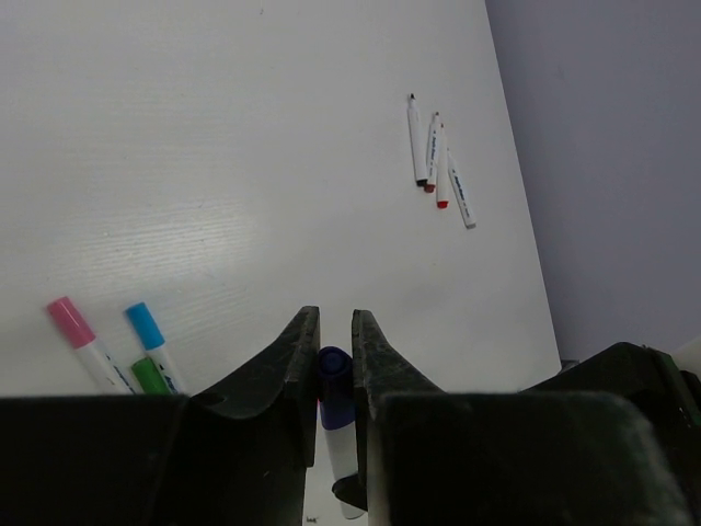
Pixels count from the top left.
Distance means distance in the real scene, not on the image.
Point [112, 80] lies at a distance from point [410, 374] of about 29.7 centimeters.
From point [67, 194] to point [190, 152] it is 8.7 centimeters.
Looking through the camera, point [106, 73] is about 28.0 centimeters away.
